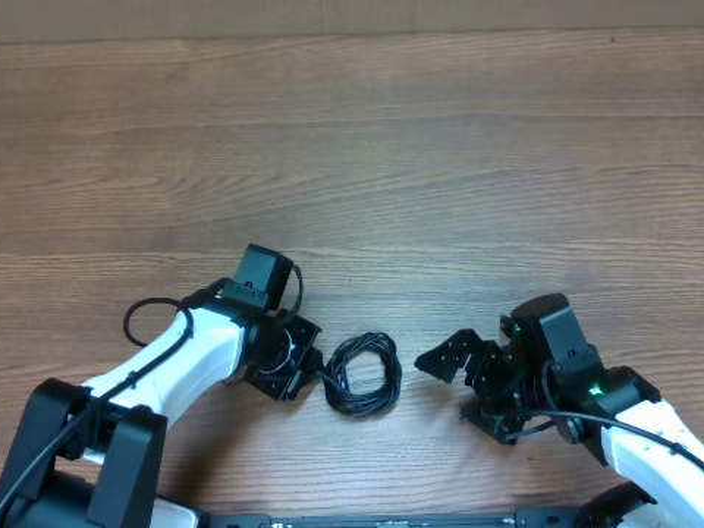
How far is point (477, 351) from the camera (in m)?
0.764
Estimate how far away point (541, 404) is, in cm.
70.2
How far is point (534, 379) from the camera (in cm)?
70.8
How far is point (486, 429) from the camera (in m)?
0.814
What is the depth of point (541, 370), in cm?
70.9
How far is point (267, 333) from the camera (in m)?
0.692
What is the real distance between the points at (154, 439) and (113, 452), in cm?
2.8
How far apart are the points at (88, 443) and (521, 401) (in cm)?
44.2
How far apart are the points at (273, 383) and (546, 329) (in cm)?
32.9
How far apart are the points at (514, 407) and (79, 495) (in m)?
0.456
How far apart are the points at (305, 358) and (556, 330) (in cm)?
30.8
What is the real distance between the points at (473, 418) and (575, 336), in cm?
22.9
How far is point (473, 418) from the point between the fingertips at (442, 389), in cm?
5.3
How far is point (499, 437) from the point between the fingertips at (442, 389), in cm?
9.2
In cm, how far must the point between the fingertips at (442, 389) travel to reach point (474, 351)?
9.6
